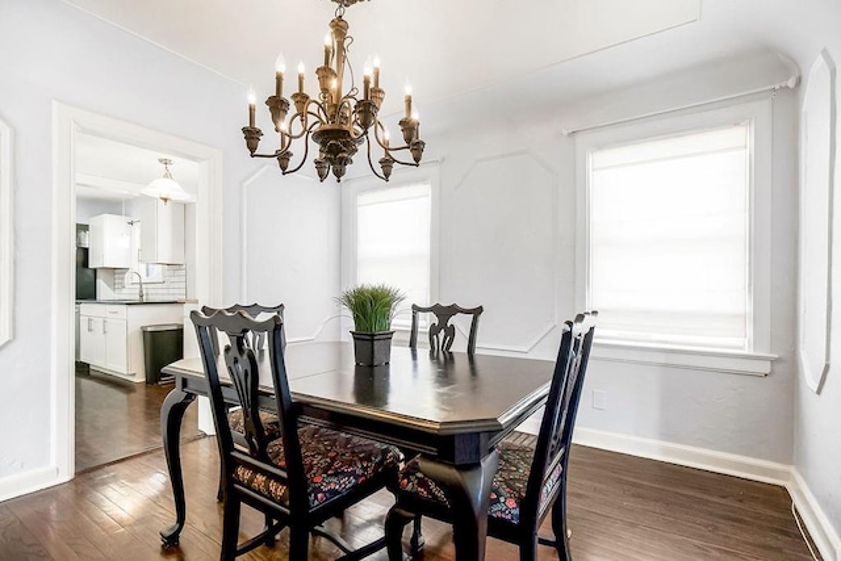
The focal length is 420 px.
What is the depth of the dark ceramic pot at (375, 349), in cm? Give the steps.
Opposite edges: (350, 332), (394, 332)
Real size: about 19.0 cm
Size in pixels = 394 - 350 = 44 px
Depth = focal length * real size / size in pixels = 420 * 19.0 / 44 = 181.4 cm
